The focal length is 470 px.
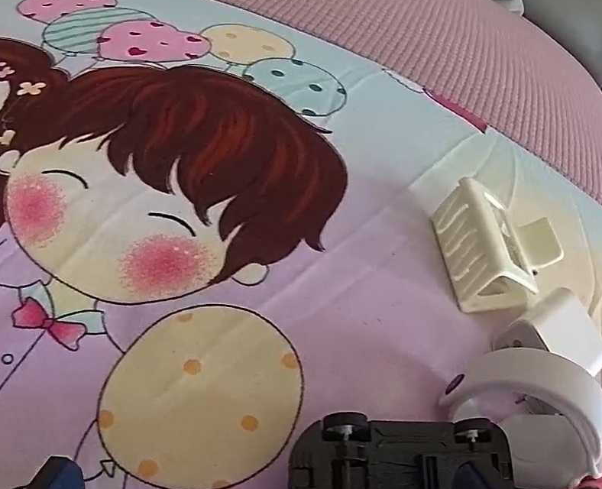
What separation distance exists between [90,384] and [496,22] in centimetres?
59.8

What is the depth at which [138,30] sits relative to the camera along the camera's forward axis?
0.824ft

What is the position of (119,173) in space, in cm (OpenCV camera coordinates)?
(-7.1, -3.0, 17.6)

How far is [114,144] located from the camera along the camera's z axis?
0.605ft

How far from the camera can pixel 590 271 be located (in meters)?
0.241

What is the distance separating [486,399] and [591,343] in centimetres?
6.7

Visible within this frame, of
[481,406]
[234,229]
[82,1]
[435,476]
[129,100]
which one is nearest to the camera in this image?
[435,476]

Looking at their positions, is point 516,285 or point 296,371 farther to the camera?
point 516,285

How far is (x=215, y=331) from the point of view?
0.496 feet

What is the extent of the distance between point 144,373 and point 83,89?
0.475 feet

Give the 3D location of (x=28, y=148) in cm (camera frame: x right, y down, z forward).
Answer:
(-11.1, -4.5, 17.1)

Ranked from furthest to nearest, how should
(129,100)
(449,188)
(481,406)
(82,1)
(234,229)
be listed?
(82,1) > (449,188) > (129,100) > (234,229) > (481,406)

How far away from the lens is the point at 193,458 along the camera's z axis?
0.408 feet

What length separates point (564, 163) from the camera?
36.6 cm

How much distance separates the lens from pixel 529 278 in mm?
183

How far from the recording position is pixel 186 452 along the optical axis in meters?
0.125

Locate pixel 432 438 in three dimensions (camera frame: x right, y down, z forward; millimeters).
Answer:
(40, 56, 128)

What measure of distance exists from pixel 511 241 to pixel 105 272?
16.9 cm

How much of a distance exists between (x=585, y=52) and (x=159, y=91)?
84.1cm

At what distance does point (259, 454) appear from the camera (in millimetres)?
131

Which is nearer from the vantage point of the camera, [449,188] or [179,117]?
[179,117]

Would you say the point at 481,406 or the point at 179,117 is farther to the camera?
the point at 179,117

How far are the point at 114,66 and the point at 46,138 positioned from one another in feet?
0.212
